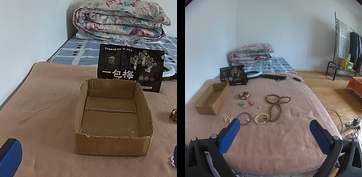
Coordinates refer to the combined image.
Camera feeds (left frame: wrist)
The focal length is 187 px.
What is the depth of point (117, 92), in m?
0.598
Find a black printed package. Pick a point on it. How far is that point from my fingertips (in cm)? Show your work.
Where the fingertips would meet: pixel (95, 137), depth ≈ 13.1 cm
Black printed package: pixel (131, 71), depth ≈ 65.6 cm
Forward = object depth - fingertip depth = 65.6 - 13.1 = 52.5 cm
Right of the fingertips ≈ 12.5 cm
Down from the fingertips ≈ -9.7 cm
Straight-line distance = sqrt(forward^2 + right^2 + down^2) = sqrt(52.5^2 + 12.5^2 + (-9.7)^2) = 54.8 cm
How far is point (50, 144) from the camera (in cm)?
41.3
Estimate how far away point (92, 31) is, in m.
1.349
